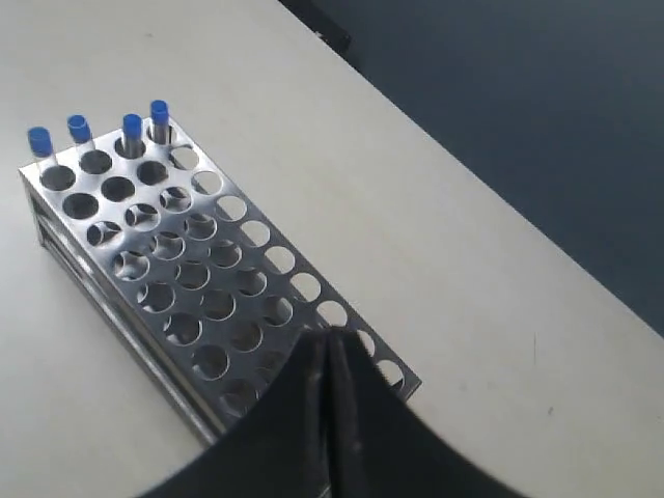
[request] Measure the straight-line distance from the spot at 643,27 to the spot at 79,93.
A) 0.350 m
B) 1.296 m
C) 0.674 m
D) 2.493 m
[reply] C) 0.674 m
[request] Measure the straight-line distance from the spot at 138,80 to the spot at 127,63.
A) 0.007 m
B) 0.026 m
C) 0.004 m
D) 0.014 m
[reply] B) 0.026 m
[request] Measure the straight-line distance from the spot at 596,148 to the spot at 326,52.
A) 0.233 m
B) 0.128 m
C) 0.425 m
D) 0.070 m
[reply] C) 0.425 m
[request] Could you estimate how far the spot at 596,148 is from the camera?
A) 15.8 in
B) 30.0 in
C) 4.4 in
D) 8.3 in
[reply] B) 30.0 in
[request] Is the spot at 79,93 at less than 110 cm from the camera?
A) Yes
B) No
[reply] A) Yes
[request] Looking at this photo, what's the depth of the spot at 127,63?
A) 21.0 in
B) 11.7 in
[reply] A) 21.0 in
